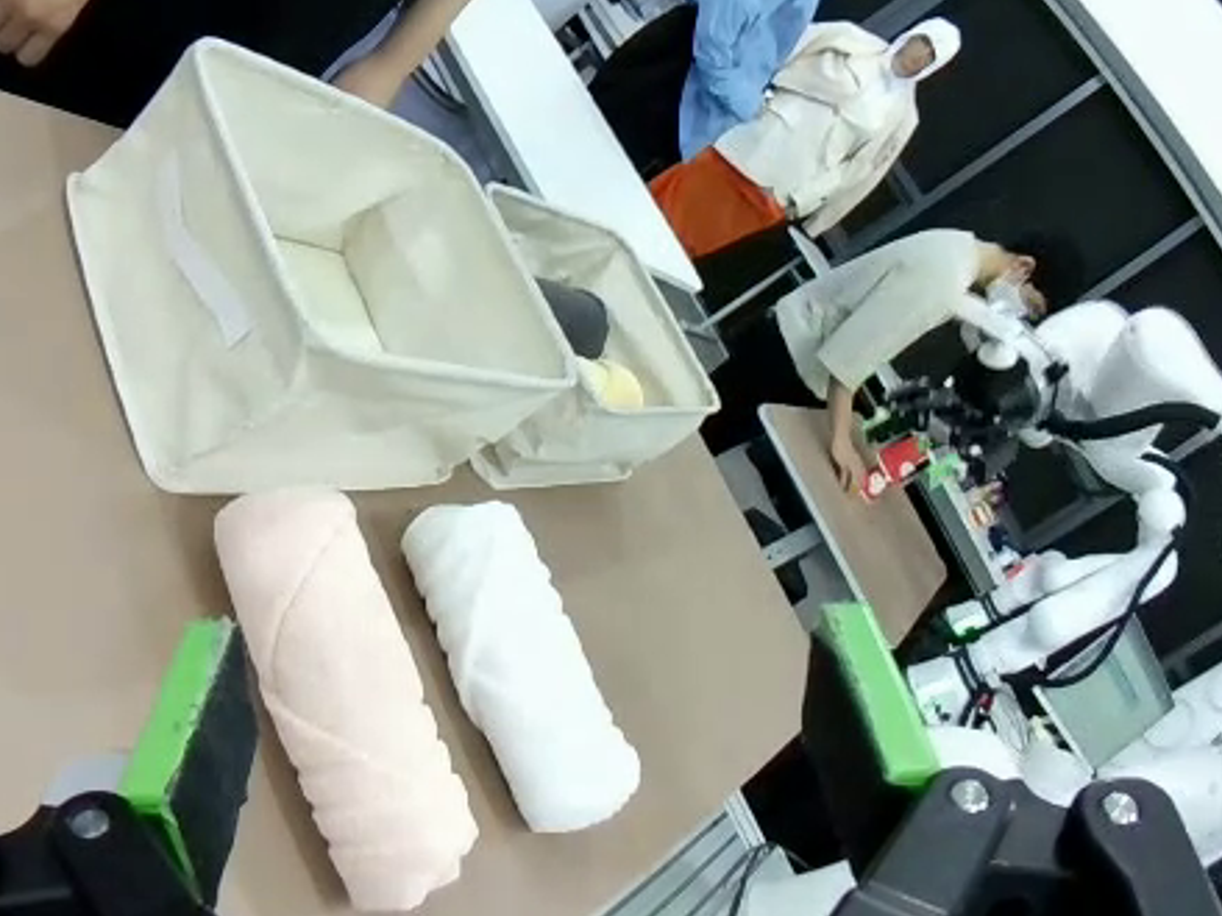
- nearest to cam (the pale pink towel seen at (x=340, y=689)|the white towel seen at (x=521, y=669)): pale pink towel
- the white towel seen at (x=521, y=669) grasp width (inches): 3.1
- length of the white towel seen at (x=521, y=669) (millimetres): 211
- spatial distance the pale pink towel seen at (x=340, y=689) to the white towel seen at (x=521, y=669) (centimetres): 15.3
